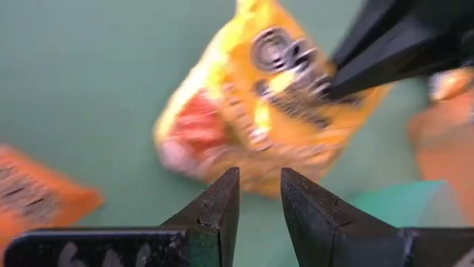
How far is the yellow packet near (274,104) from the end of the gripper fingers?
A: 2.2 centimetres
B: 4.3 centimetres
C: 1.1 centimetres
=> B: 4.3 centimetres
